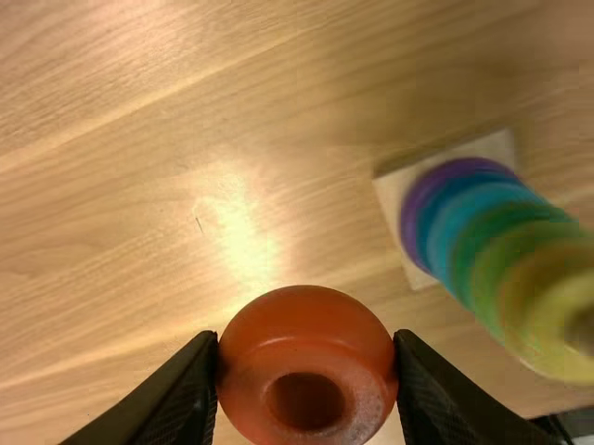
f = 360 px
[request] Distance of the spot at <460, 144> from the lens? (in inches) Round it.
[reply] 9
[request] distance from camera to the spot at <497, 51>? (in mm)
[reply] 214
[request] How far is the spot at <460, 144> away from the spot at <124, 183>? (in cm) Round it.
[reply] 22
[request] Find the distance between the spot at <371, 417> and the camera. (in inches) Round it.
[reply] 3
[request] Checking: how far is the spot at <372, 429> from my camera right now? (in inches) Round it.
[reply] 3
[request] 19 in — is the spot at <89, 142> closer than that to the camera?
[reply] yes
